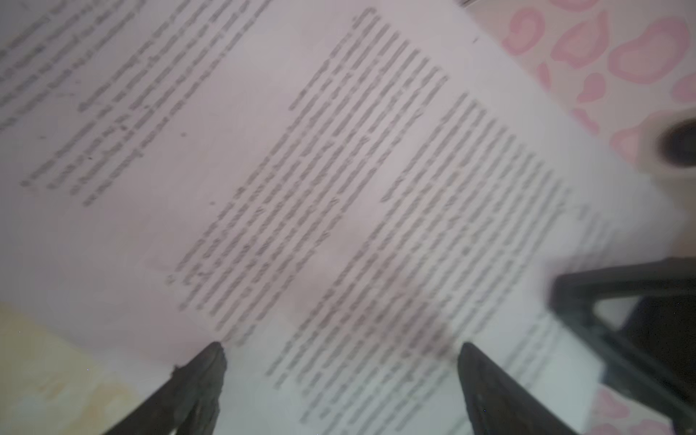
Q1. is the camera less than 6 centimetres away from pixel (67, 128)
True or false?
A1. false

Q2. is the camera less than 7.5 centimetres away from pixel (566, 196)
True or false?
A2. false

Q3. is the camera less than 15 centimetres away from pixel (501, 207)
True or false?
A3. true

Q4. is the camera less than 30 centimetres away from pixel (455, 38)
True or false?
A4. true

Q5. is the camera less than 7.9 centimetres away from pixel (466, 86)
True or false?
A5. false

